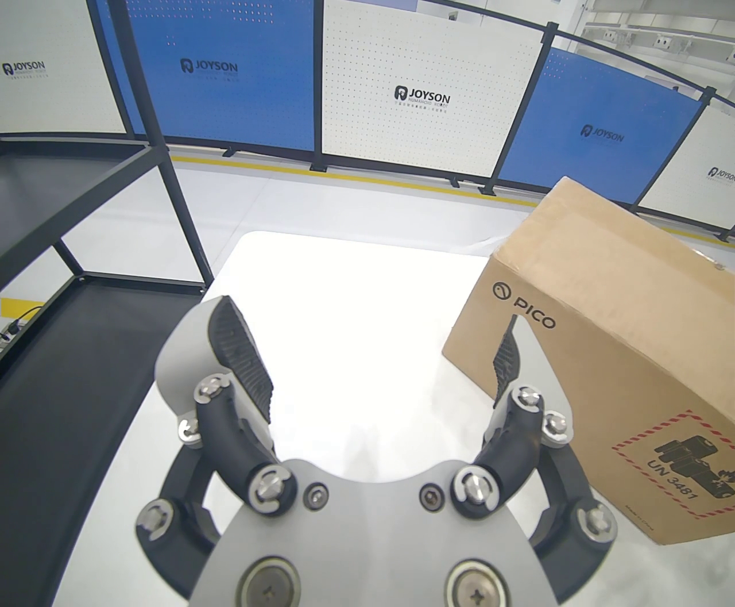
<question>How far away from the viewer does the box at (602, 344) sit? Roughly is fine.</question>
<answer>~0.2 m</answer>
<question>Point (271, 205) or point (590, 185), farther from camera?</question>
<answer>point (590, 185)</answer>
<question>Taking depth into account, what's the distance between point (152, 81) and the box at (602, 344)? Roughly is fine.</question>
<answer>~2.9 m</answer>
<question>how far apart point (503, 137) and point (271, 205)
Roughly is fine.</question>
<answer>~1.9 m</answer>
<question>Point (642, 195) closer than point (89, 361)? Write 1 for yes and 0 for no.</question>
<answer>0</answer>
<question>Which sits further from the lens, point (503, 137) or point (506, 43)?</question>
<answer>point (503, 137)</answer>
